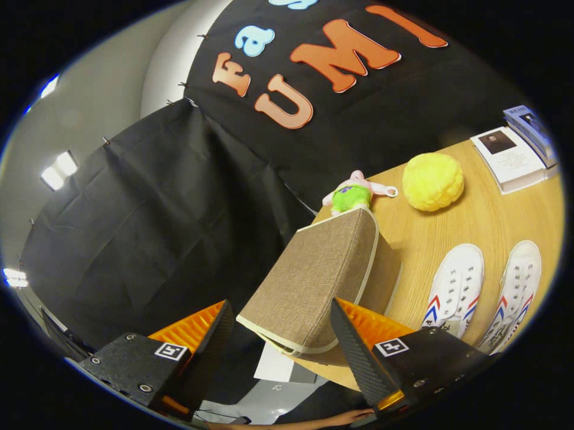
I want to know how far the counter at 430,239 is from the camera. In metres, please.
Answer:
0.323 metres
Along the viewing direction, how far away is the small plush toy at 354,194 (metres)?
Answer:
0.569 metres
how far away is the storage box at 390,278 from the camera in this shot
In metres, please.
Answer:
0.291 metres
please estimate depth for the yellow ball at 432,181
In metres, please.
Answer:
0.314 metres
What's the distance from my viewpoint to pixel 256,340 (metres)?
Answer:
0.913 metres
